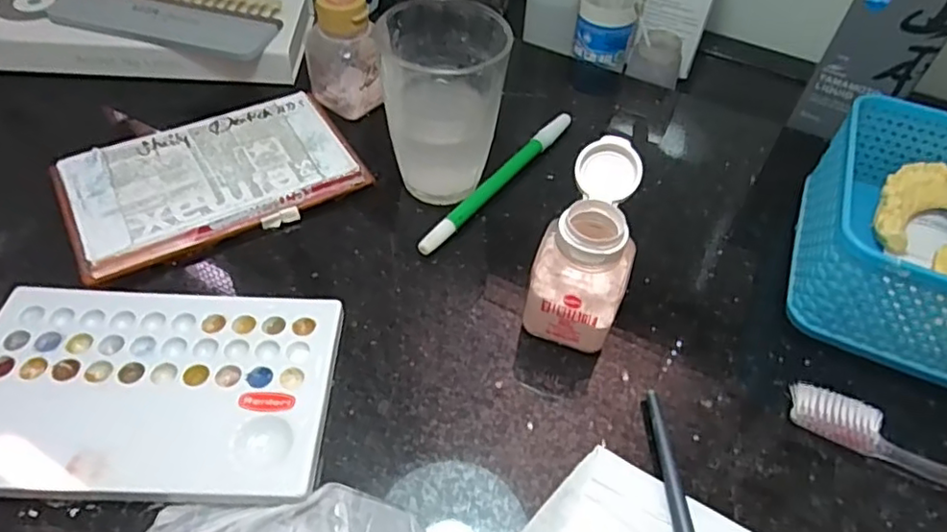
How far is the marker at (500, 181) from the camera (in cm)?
36.0
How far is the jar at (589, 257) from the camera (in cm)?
28.5
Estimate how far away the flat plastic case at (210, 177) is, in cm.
34.4
